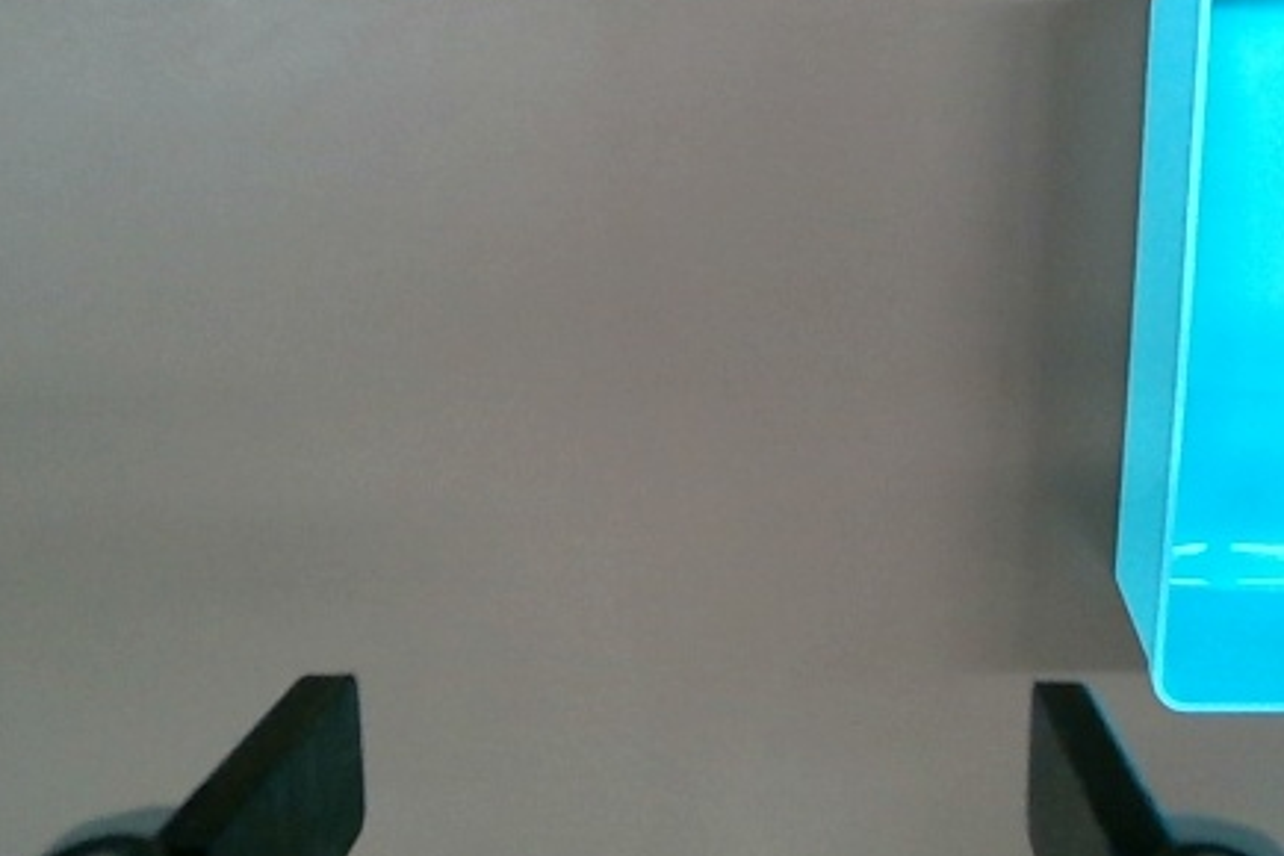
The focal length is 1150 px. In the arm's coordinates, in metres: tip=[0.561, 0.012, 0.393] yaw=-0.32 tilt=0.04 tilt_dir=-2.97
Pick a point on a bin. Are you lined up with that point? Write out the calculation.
Bin: at (1164, 320)
Going straight down, the gripper lands at: (781, 301)
Gap right in the image ≈ 0.168 m
Gap up in the image ≈ -0.001 m
Image right, in the arm's axes = (cos(yaw), sin(yaw)) = (cos(-0.32), sin(-0.32)) = (0.949, -0.315)
Image up, in the arm's axes = (-sin(yaw), cos(yaw)) = (0.315, 0.949)
Move = gap right × image right + gap up × image up = 0.168 × (0.949, -0.315) + (-0.001) × (0.315, 0.949) = (0.159, -0.054) m
Goal = tip + move = (0.561, 0.012) + (0.159, -0.054) = (0.720, -0.042) m
Distance to move = √(0.159² + (-0.054)²) = 0.168 m
Lined up (within 0.02 m)? 0.168 ≥ 0.02, so no
